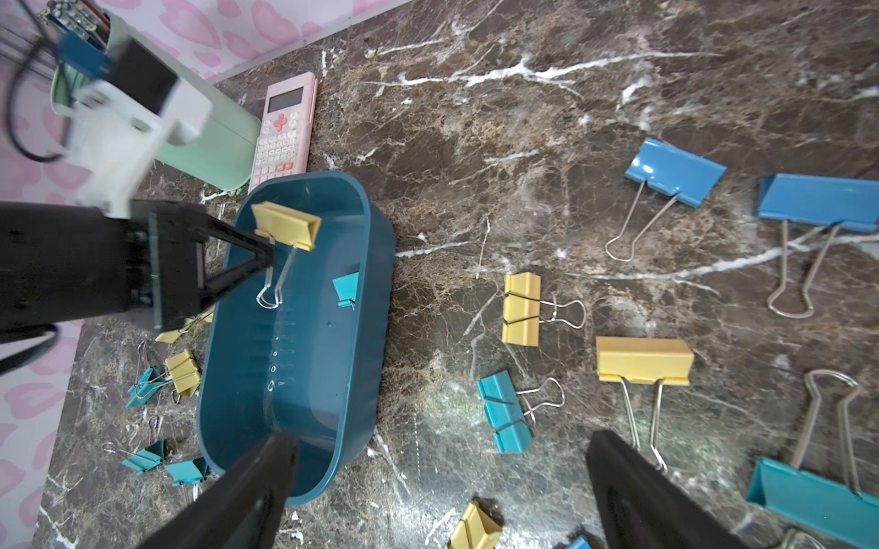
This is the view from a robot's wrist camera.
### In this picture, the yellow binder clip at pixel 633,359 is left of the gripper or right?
The yellow binder clip at pixel 633,359? right.

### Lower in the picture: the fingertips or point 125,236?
In the picture, the fingertips appear lower than point 125,236.

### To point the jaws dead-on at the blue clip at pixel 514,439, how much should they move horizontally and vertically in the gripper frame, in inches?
Move the gripper 2.1in right and 4.1in down.

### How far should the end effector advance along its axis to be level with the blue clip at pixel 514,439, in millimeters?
It's 83mm.

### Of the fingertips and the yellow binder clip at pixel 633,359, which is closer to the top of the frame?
The yellow binder clip at pixel 633,359 is closer to the top edge than the fingertips.

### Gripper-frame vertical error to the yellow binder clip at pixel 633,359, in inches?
It's 1.8in down.

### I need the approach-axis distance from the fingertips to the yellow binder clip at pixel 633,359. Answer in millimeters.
Around 93mm forward.

